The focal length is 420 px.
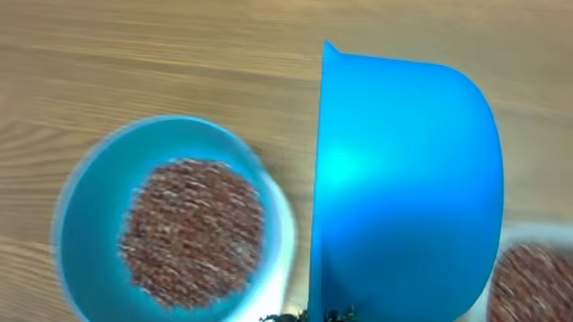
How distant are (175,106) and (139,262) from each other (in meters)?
0.168

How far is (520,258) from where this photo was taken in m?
0.303

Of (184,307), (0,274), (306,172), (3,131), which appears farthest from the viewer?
(3,131)

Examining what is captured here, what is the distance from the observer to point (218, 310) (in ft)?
1.090

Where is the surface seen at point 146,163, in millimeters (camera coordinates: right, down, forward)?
(-116, 3, 363)

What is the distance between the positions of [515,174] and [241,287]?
0.841ft

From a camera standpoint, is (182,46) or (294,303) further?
(182,46)

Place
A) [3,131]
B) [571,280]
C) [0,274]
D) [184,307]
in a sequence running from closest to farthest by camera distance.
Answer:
[571,280] → [184,307] → [0,274] → [3,131]

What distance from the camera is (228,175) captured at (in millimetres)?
361

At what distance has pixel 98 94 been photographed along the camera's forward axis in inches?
18.57

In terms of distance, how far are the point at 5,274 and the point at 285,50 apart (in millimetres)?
359

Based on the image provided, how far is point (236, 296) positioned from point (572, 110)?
337mm

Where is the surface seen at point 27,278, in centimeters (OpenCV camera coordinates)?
(-25.4, 11.6, 43.0)

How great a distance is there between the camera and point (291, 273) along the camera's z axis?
0.378 meters

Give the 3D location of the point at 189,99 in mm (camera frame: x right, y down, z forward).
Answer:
(-98, -62, 447)

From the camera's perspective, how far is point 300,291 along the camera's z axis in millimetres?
372

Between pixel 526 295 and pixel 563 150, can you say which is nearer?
pixel 526 295

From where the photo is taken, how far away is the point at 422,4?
42.2cm

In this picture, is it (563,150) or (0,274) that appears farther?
(0,274)

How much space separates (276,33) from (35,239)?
0.321 meters

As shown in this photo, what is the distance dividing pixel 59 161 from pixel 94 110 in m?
0.064

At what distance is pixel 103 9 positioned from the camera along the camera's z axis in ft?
1.642

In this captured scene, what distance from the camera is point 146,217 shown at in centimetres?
36.3
